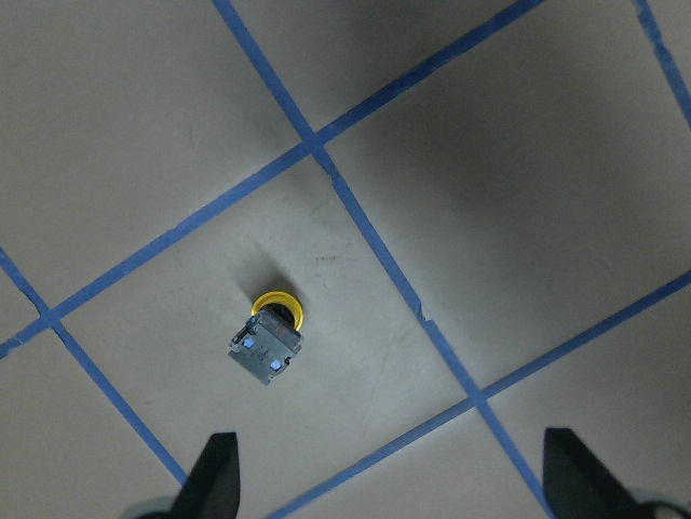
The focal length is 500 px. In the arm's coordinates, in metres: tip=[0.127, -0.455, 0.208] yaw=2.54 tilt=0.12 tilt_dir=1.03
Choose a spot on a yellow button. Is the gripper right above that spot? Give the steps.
Yellow button: at (268, 333)
Spot straight below the gripper: (362, 273)
Gap right in the picture ≈ -0.061 m
Gap up in the picture ≈ -0.017 m
Picture right, in the arm's axes = (cos(yaw), sin(yaw)) = (cos(2.54), sin(2.54)) = (-0.824, 0.566)
Picture up, in the arm's axes = (-sin(yaw), cos(yaw)) = (-0.566, -0.824)
Move = gap right · picture right + gap up · picture up = -0.061 · (-0.824, 0.566) + (-0.017) · (-0.566, -0.824) = (0.060, -0.021) m
Goal = tip + move = (0.127, -0.455) + (0.060, -0.021) = (0.187, -0.476) m
Length of the move = √(0.060² + (-0.021)²) = 0.064 m
Lined up (within 0.02 m)? 0.064 ≥ 0.02, so no
